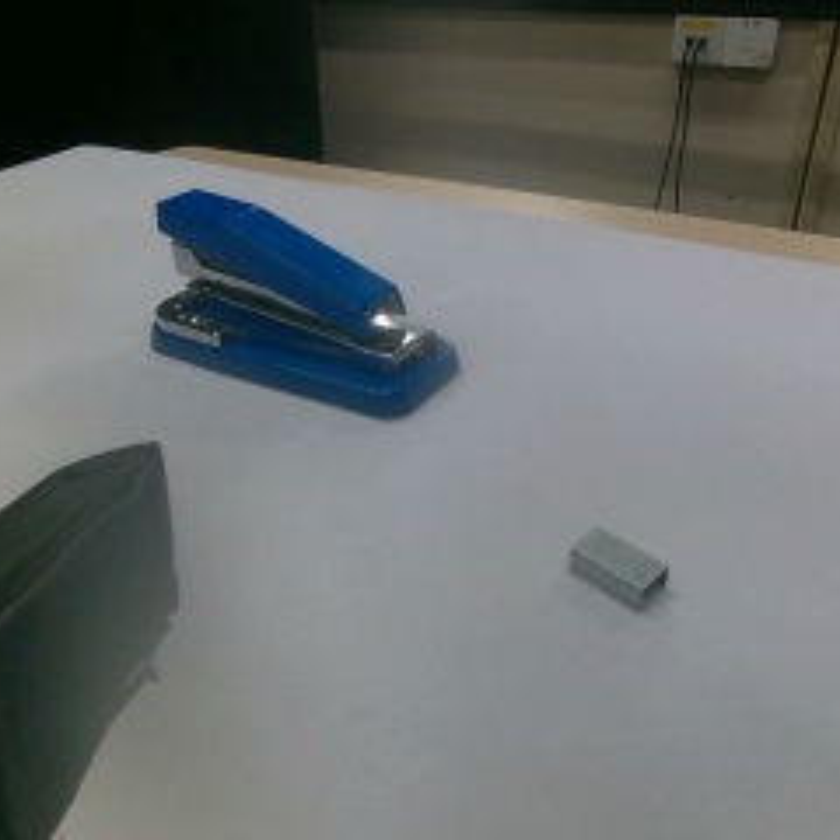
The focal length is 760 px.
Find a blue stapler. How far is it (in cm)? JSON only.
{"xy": [285, 316], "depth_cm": 29.9}
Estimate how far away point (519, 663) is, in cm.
18.7
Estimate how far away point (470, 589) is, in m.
0.207
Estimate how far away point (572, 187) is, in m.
1.546
